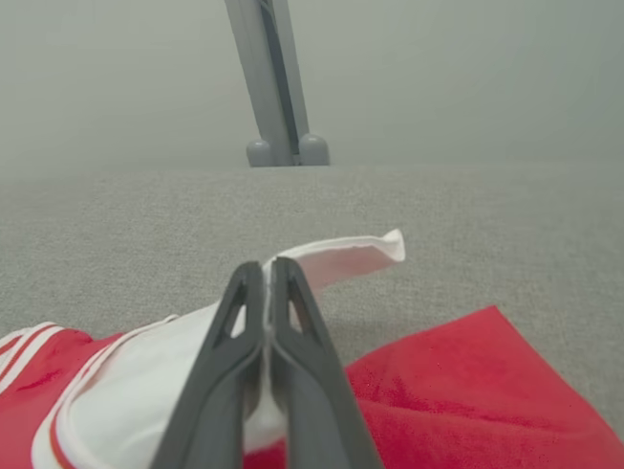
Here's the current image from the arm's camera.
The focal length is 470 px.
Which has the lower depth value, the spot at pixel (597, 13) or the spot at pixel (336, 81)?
The spot at pixel (597, 13)
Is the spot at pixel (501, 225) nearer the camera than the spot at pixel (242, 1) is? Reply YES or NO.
YES
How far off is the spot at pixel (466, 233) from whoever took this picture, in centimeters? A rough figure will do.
25 cm
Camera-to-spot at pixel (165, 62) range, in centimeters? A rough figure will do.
58 cm
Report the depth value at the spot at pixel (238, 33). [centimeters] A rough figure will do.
54 cm
